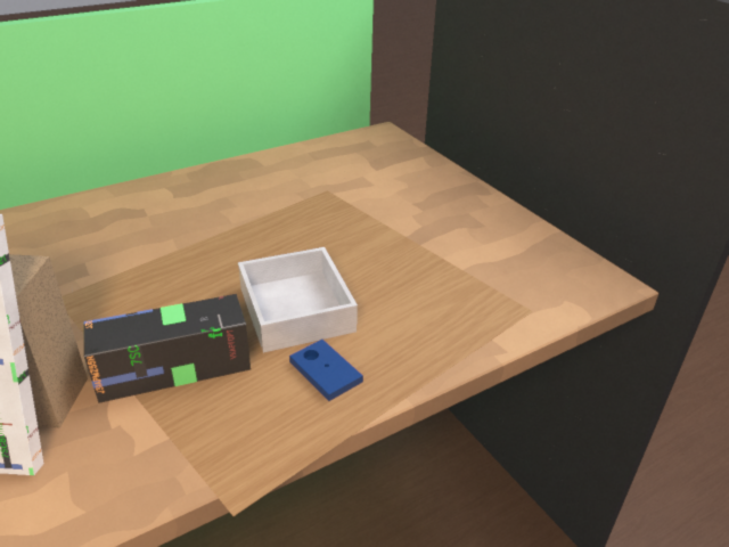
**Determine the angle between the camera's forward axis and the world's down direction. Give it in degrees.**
54

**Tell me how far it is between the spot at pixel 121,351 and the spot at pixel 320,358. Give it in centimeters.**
20.1

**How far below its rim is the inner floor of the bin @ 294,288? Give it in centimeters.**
3.4

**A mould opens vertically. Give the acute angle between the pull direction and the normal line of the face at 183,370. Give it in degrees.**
90

